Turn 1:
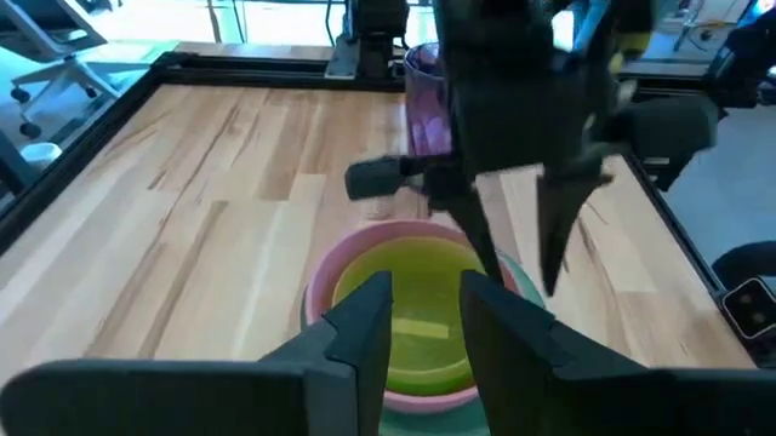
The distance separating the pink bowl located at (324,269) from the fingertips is 18.9 cm.
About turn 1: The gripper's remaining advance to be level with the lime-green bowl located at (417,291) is 18.8 cm.
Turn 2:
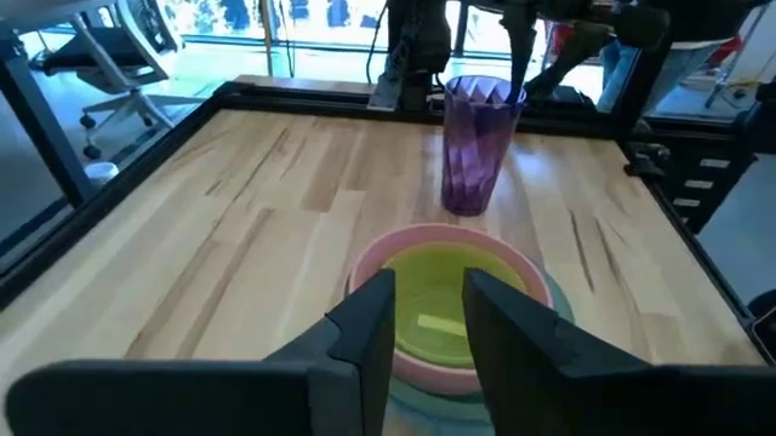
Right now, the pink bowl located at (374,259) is 21.9 cm from the gripper tips.
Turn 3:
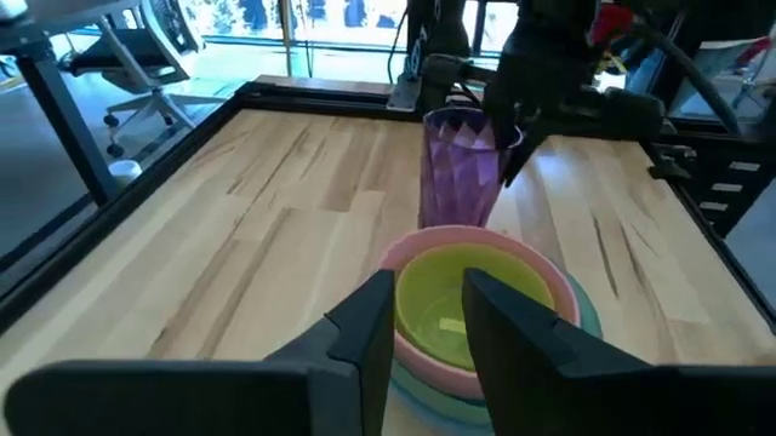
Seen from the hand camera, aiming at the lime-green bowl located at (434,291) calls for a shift down.
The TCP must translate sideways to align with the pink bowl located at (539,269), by 11.0 cm right.
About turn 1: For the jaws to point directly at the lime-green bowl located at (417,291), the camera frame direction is down.
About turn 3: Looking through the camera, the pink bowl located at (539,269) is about 31.8 cm away.
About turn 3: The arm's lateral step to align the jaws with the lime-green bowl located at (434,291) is 2.6 cm right.
